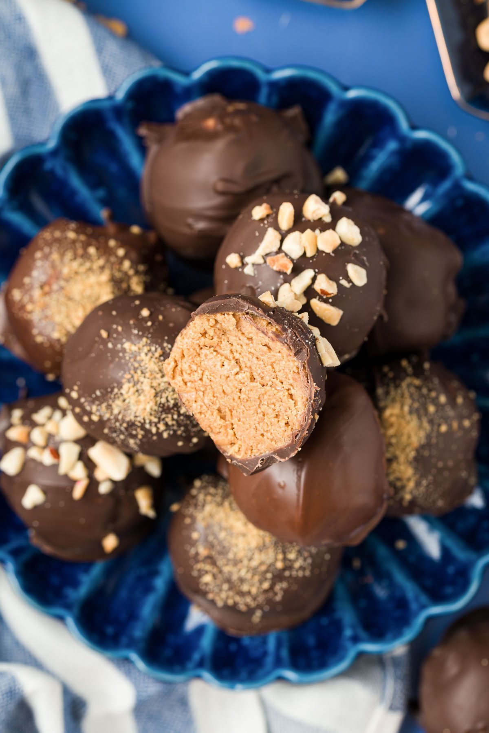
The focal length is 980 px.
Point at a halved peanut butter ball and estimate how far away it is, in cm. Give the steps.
Position in the image: (251, 378)
Opposite edges: (212, 297), (289, 457)
Size in pixels = √((289 − 212)² + (457 − 297)²) = 178 px
Real size ≈ 3.3 cm
Distance = focal length × real size / size in pixels = 980 × 3.3 / 178 = 18.2 cm
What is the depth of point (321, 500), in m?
0.20
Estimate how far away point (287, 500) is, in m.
0.20
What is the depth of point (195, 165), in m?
0.22
